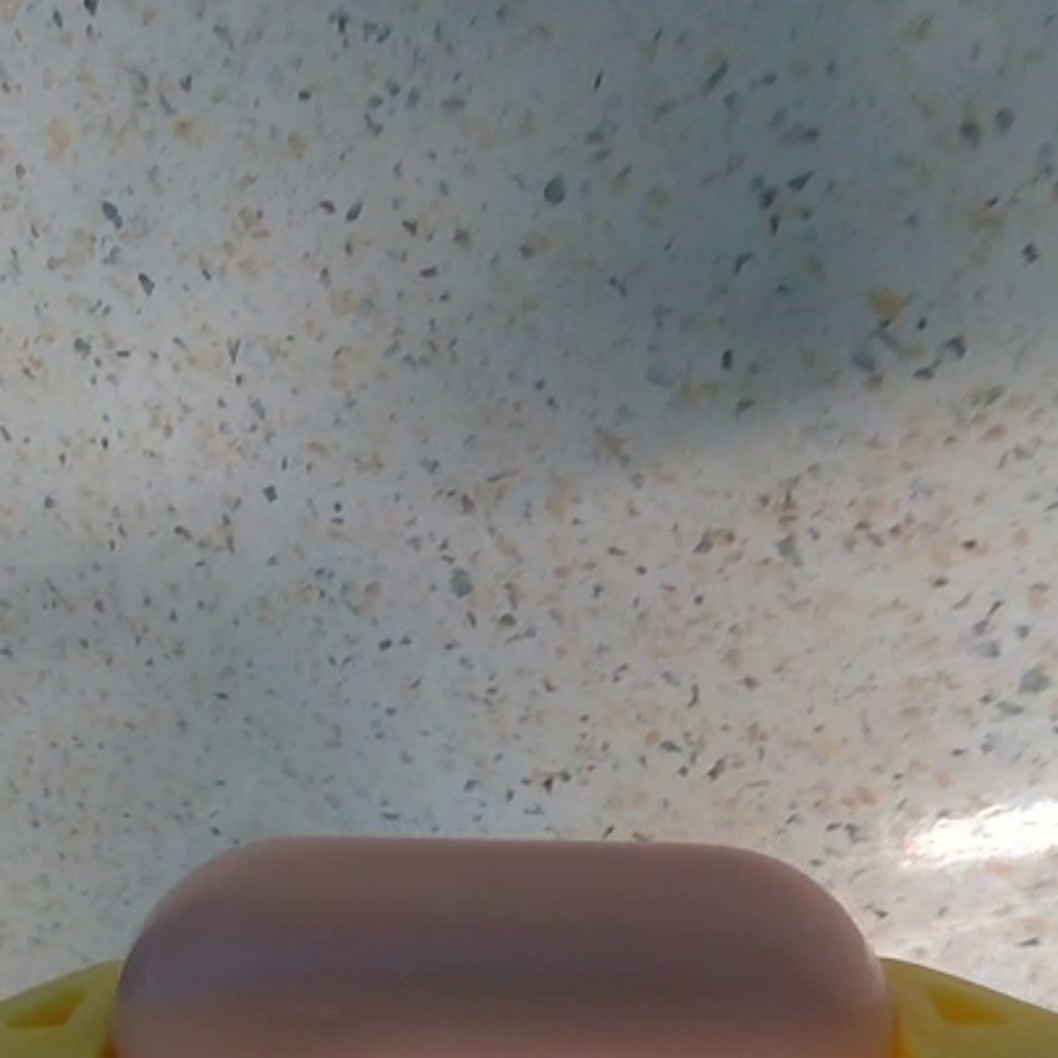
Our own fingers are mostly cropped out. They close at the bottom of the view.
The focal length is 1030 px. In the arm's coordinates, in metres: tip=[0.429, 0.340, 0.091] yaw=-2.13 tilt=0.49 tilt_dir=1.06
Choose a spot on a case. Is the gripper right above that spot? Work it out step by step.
Case: pixel (501, 1035)
Spot straight below the gripper: (506, 1019)
Error right in the picture ≈ 0.007 m
Error up in the picture ≈ 0.017 m
Picture right, in the arm's axes = (cos(yaw), sin(yaw)) = (cos(-2.13), sin(-2.13)) = (-0.531, -0.848)
Picture up, in the arm's axes = (-sin(yaw), cos(yaw)) = (0.848, -0.531)
Move = error right × picture right + error up × picture up = 0.007 × (-0.531, -0.848) + 0.017 × (0.848, -0.531) = (0.011, -0.015) m
Target = tip + move = (0.429, 0.340) + (0.011, -0.015) = (0.440, 0.325) m
Distance to move = √(0.011² + (-0.015)²) = 0.019 m
Lined up (within 0.02 m)? 0.019 < 0.02, so yes
